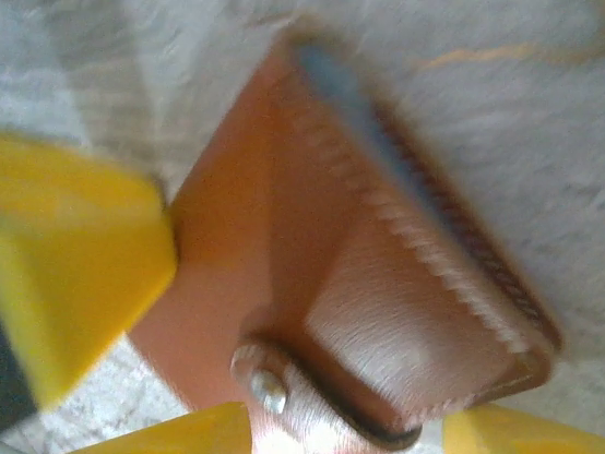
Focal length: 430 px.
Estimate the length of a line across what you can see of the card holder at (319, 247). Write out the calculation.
True size ≈ 7.4 cm
Edges: (206, 149), (420, 428)
Size in the image = √((420 - 206)² + (428 - 149)²) = 352 px
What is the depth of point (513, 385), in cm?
7.5
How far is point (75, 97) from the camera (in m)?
0.125
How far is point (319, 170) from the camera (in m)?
0.075
